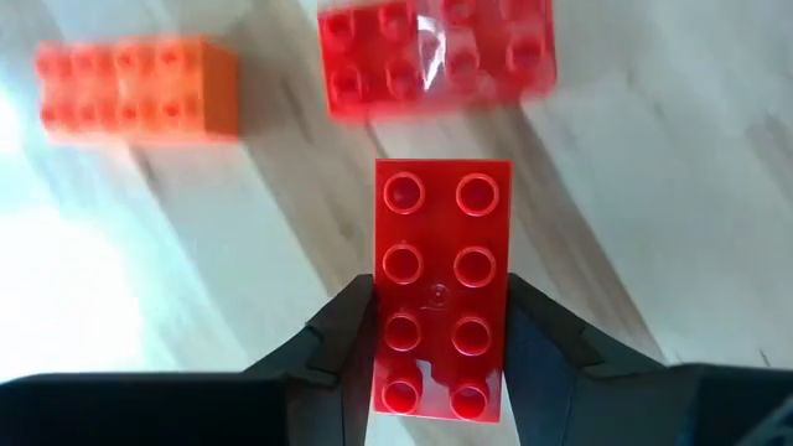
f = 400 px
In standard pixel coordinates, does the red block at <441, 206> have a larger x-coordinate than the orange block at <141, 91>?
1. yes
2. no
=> 1
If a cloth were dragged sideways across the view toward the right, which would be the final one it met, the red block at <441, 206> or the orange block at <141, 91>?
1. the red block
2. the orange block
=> 1
